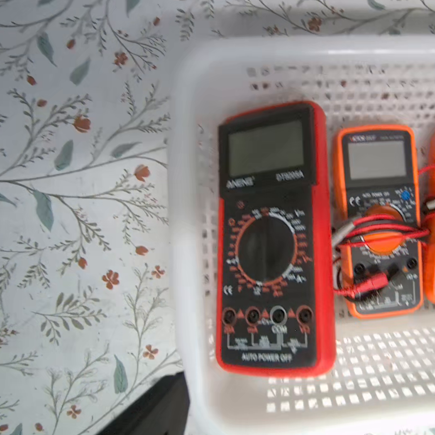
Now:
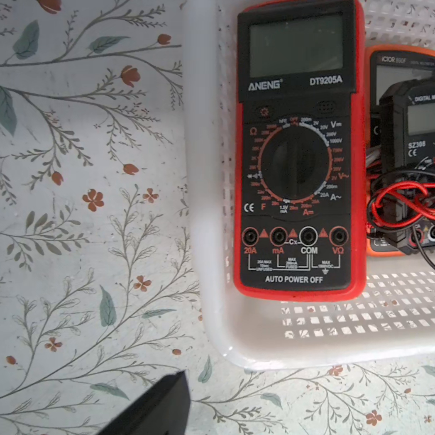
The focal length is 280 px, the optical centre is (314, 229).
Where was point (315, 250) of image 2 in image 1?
[285, 329]
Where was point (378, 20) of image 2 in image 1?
[345, 108]
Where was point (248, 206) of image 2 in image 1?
[227, 289]
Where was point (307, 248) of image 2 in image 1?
[277, 327]
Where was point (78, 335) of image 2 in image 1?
[95, 402]
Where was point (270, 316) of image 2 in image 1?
[255, 387]
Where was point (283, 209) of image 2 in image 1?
[256, 291]
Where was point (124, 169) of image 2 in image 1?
[136, 250]
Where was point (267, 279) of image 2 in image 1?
[243, 356]
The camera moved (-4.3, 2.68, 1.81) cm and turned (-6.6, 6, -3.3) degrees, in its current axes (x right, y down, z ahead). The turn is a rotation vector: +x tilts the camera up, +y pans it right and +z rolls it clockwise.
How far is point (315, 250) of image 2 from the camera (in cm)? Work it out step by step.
Match in image 1: (285, 329)
Lens distortion: small, but non-square pixels can throw off triangulation
Depth ≈ 17.0 cm
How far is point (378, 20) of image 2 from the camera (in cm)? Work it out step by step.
Match in image 1: (345, 108)
Lens distortion: small, but non-square pixels can throw off triangulation
Depth ≈ 22.5 cm
